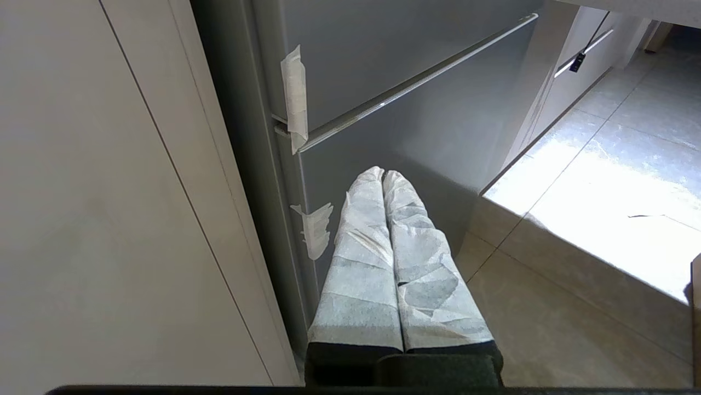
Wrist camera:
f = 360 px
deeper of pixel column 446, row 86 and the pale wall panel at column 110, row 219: Pixel column 446, row 86.
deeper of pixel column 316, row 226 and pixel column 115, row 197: Pixel column 316, row 226.
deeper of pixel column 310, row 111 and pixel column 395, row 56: Pixel column 395, row 56.
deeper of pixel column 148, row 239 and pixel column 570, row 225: Pixel column 570, row 225.
